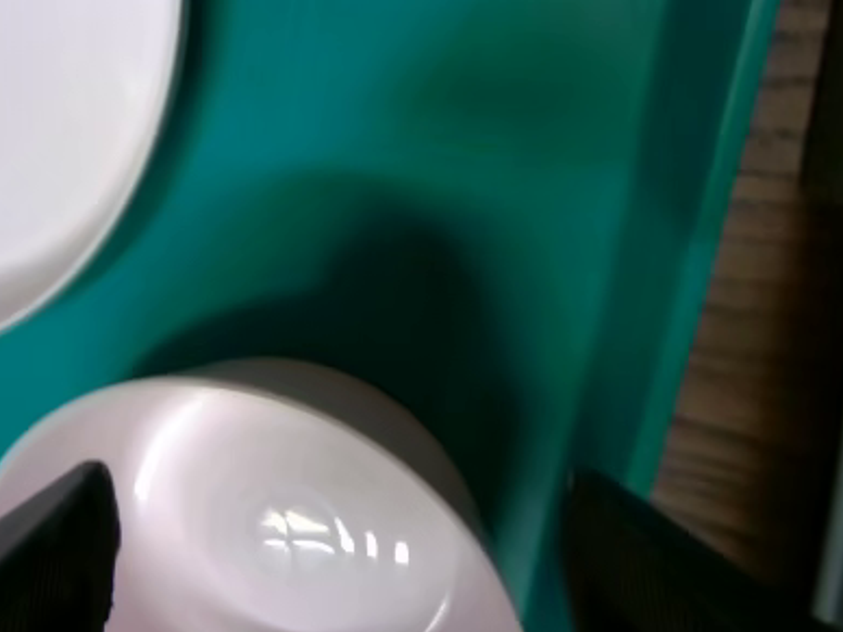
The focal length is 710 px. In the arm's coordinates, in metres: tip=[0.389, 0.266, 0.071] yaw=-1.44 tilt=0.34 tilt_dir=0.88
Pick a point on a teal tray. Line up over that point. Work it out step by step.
Teal tray: at (424, 218)
Where the gripper would land: (411, 336)
Error right in the image ≈ 0.003 m
Error up in the image ≈ 0.028 m
Image right, in the arm's axes = (cos(yaw), sin(yaw)) = (cos(-1.44), sin(-1.44)) = (0.130, -0.991)
Image up, in the arm's axes = (-sin(yaw), cos(yaw)) = (0.991, 0.130)
Move = error right × image right + error up × image up = 0.003 × (0.130, -0.991) + 0.028 × (0.991, 0.130) = (0.028, 0.001) m
New position = tip + move = (0.389, 0.266) + (0.028, 0.001) = (0.417, 0.267) m
Distance to move = √(0.028² + 0.001²) = 0.028 m
Lined up already (within 0.02 m)? 0.028 ≥ 0.02, so no
